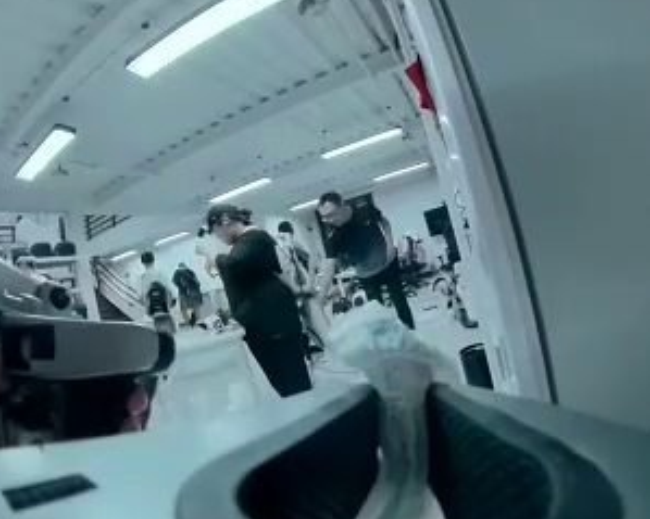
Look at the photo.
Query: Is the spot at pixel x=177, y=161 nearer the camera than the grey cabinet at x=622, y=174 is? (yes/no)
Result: No
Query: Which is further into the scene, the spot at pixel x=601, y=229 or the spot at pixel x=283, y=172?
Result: The spot at pixel x=283, y=172
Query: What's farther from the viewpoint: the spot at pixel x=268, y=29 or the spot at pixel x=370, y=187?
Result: The spot at pixel x=370, y=187
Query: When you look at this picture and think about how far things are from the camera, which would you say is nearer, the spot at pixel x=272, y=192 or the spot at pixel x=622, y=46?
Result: The spot at pixel x=622, y=46
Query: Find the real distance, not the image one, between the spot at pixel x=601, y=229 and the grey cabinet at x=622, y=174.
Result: 0.09 meters
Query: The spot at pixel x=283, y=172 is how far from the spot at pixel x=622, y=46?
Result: 3.95 meters
